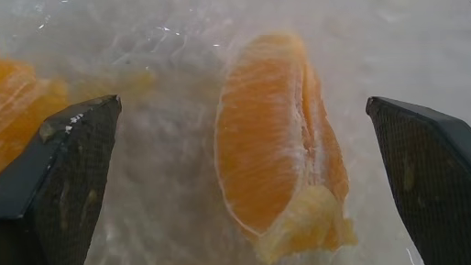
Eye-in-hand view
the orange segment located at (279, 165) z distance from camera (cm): 9.1
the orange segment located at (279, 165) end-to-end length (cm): 5.7
